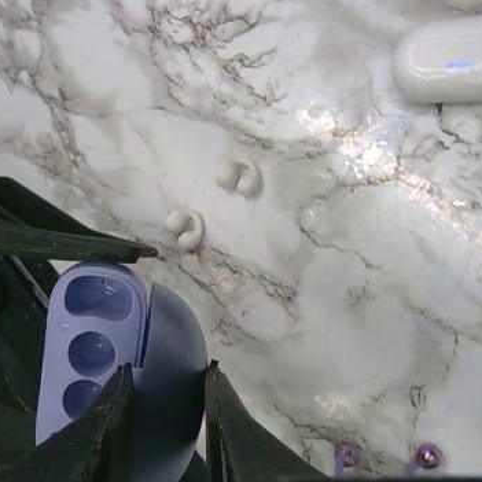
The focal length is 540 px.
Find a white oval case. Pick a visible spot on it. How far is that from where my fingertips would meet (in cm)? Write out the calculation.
Where the fingertips would meet: at (171, 382), depth ≈ 14.9 cm
White oval case: at (466, 52), depth ≈ 25.6 cm
Ahead = object depth - fingertip depth = 25.6 - 14.9 = 10.7 cm
Right of the fingertips ≈ 13.7 cm
Down from the fingertips ≈ -14.3 cm
Distance = √(ahead² + right² + down²) = √(10.7² + 13.7² + (-14.3)²) = 22.5 cm
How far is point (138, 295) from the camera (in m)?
0.150
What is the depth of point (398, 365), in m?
0.286
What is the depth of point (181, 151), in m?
0.365
